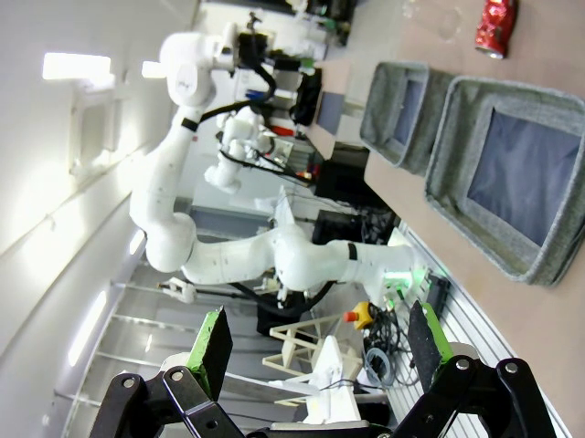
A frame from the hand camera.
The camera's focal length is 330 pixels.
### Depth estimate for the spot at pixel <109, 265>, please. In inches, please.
The depth is 136.6 inches.

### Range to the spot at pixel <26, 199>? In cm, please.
Its depth is about 166.2 centimeters.

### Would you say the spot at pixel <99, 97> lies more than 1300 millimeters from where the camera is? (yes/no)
Yes.

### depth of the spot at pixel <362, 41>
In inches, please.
148.4 inches or so.

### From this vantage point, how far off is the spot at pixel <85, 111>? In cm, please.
Roughly 228.3 centimeters.

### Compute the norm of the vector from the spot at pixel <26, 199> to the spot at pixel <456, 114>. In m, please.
Estimated: 2.284 meters.

